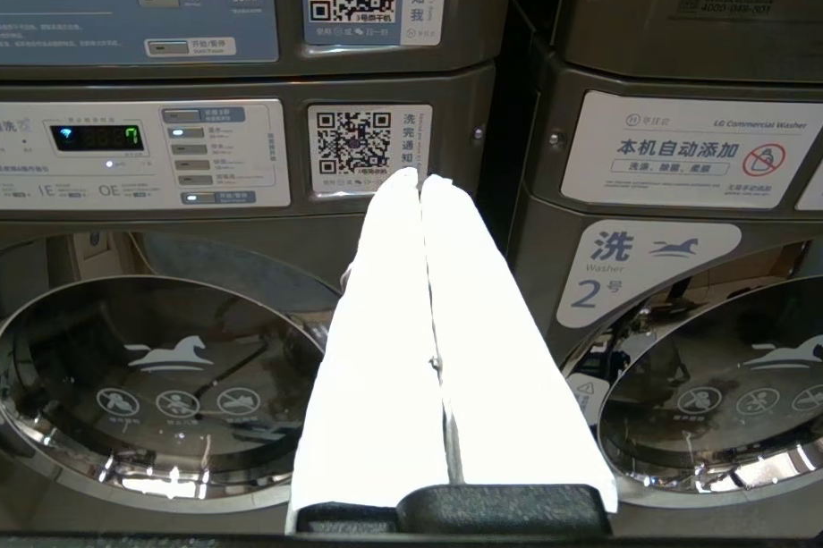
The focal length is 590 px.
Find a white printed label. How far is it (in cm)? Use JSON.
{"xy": [665, 151], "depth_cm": 49.3}
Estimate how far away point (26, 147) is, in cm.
47.4
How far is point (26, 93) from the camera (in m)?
0.444
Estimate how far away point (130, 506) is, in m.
0.907
